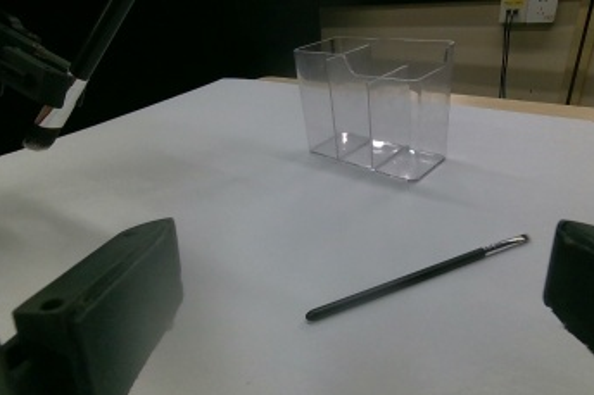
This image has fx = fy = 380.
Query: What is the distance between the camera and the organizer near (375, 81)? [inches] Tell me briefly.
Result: 11.3 inches from the camera.
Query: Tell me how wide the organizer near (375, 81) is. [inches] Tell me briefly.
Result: Looks like 5.2 inches.
